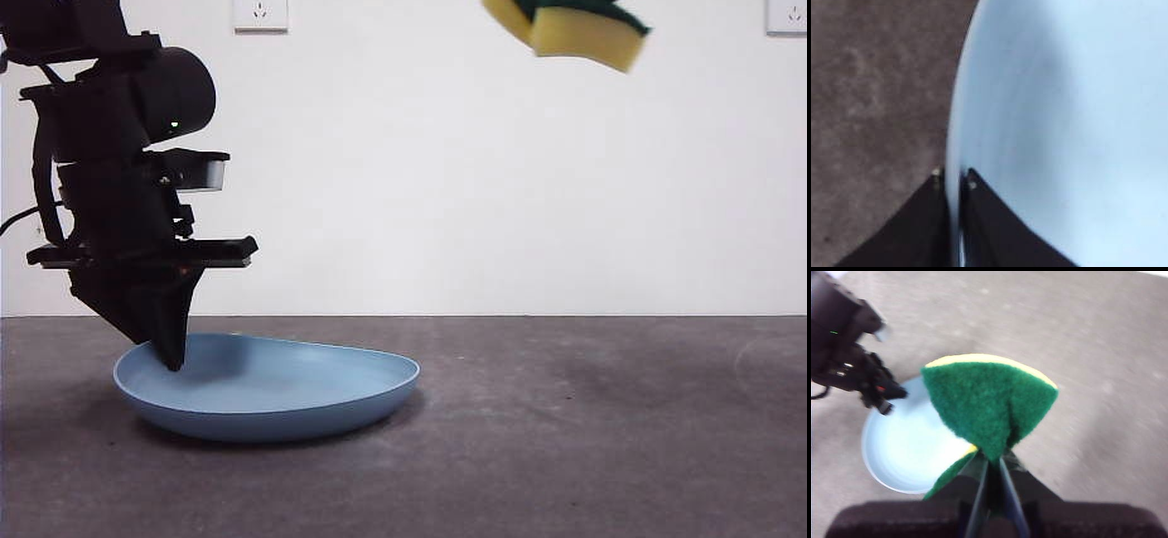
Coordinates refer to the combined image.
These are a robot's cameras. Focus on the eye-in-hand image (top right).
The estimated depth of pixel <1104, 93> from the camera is 6.4 inches.
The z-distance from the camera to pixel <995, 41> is 5.6 inches.
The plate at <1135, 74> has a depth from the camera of 6.5 inches.
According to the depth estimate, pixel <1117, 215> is 6.4 inches from the camera.
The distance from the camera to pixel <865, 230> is 6.4 inches.
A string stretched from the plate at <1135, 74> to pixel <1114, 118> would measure 0.6 inches.
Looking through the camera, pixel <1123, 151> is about 6.5 inches away.
